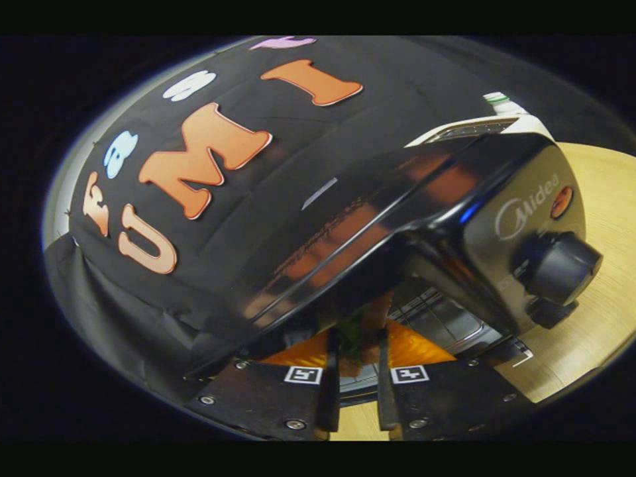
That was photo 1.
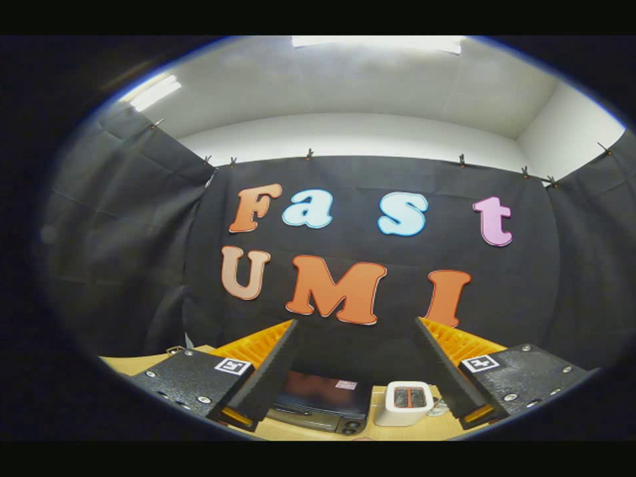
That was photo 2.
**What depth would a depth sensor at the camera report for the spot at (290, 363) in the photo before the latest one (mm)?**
84

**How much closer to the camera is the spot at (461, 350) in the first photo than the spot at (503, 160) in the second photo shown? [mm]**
1405

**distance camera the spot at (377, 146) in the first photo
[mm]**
494

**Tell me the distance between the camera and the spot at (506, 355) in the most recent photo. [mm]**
54

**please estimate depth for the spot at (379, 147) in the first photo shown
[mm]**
494

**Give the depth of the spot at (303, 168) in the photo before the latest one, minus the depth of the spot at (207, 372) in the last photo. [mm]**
465

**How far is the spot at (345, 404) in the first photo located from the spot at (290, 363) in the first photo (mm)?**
155

